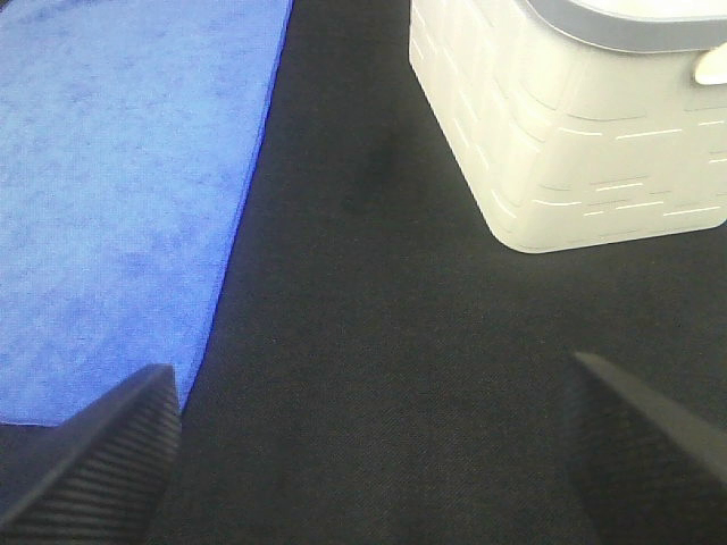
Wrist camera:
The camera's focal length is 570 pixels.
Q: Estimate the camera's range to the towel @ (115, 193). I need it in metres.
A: Looks like 0.472 metres.
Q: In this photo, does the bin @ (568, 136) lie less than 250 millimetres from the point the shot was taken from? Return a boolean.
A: false
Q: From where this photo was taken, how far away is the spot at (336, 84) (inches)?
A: About 22.6 inches from the camera.
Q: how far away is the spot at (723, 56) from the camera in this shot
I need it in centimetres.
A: I'd say 28.6 centimetres.
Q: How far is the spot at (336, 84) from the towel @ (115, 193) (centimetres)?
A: The distance is about 23.8 centimetres.
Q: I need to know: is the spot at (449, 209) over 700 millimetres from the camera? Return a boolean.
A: false
